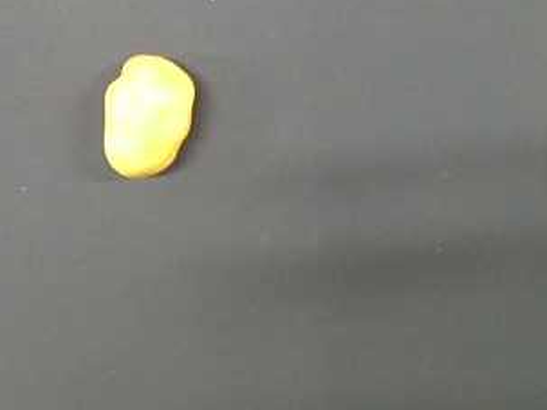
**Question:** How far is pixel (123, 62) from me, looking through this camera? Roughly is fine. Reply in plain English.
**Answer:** The camera is 53 cm from pixel (123, 62).

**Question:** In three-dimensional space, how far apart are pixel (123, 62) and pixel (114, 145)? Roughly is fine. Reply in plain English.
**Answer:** It comes to 7 cm.

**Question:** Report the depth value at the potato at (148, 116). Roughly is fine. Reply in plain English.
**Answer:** That's 49 cm.

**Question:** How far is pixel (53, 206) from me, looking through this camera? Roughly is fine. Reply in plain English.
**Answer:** Roughly 55 cm from the viewpoint.

